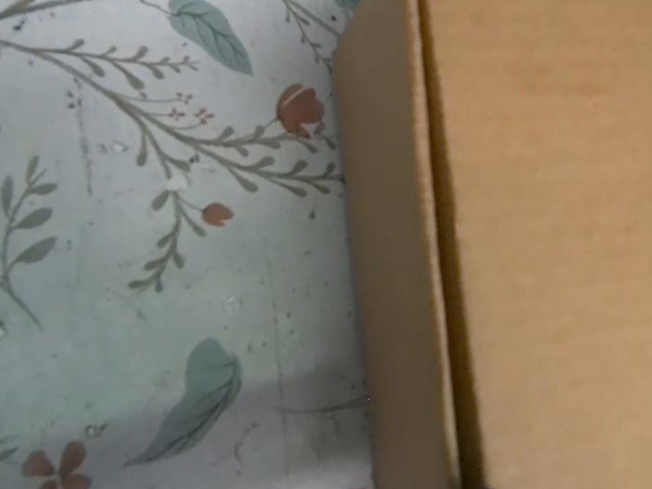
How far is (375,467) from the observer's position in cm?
14.9

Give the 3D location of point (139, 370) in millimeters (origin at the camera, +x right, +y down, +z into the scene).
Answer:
(-39, 25, 142)

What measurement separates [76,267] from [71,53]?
1.73 inches

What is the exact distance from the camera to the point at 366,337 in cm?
14.5

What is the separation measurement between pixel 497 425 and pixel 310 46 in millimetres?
96

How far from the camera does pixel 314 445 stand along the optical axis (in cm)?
14.9

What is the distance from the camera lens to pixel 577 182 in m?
0.106

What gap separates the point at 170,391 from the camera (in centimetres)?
14.3

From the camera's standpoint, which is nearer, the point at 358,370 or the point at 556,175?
the point at 556,175

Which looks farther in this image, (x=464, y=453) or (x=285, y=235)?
(x=285, y=235)

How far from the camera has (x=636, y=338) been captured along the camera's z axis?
106 millimetres

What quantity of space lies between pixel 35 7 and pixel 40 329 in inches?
2.55

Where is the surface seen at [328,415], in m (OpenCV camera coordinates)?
(0.002, 0.037, 0.150)

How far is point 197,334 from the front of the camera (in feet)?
0.475

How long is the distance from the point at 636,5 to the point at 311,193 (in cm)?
8.2

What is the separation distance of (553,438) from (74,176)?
109 millimetres

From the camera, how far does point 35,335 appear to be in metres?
0.139

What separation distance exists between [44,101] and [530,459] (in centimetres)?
11.9

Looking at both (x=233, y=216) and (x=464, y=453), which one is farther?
(x=233, y=216)

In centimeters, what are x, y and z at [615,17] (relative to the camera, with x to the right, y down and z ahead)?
(5.7, -4.1, 11.0)

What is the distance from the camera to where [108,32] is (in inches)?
5.64
